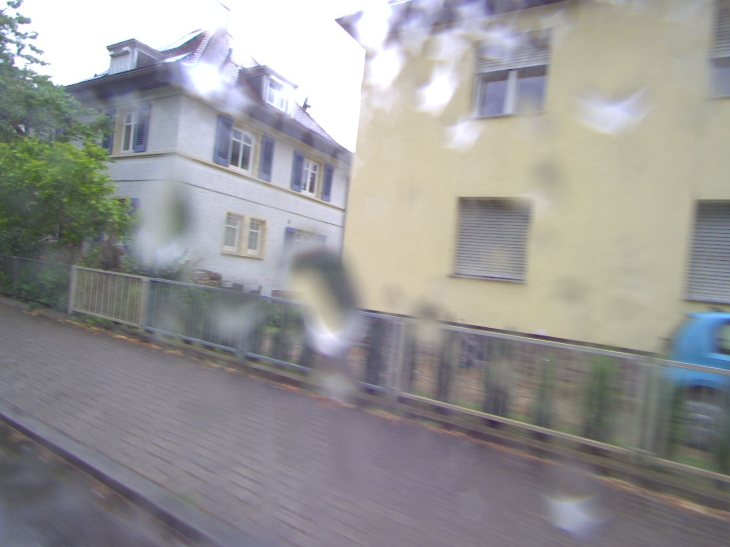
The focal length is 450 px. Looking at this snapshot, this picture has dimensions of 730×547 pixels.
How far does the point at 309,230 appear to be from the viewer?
18.8 meters

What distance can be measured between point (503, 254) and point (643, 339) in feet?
8.89

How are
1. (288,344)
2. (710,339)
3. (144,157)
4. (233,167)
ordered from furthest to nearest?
(233,167), (144,157), (288,344), (710,339)

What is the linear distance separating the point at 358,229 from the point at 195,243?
681 centimetres

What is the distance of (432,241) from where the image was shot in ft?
29.5

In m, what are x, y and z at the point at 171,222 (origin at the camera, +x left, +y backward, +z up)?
(5.74, -13.54, 1.46)

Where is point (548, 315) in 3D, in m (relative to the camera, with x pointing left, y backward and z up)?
(-3.22, -7.82, -0.72)

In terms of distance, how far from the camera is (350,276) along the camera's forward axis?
9.90 metres

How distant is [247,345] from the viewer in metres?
6.14

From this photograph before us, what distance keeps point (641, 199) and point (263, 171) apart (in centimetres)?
1239

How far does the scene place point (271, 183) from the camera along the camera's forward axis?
1673 centimetres

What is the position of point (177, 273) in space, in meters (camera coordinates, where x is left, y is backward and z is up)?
(4.13, -10.00, -0.01)

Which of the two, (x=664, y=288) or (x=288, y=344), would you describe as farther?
(x=664, y=288)

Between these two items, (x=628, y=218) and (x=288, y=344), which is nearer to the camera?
(x=288, y=344)

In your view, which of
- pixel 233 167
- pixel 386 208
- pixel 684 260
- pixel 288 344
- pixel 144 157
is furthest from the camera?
pixel 233 167

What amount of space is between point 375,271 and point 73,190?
663 centimetres

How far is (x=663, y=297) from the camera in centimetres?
698

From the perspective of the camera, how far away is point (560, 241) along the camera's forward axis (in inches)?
307

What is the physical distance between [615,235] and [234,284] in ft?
38.1

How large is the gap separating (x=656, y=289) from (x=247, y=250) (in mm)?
12753

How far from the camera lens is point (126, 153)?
50.0ft

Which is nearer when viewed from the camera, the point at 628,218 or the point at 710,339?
the point at 710,339

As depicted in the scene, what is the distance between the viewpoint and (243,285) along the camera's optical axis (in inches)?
592
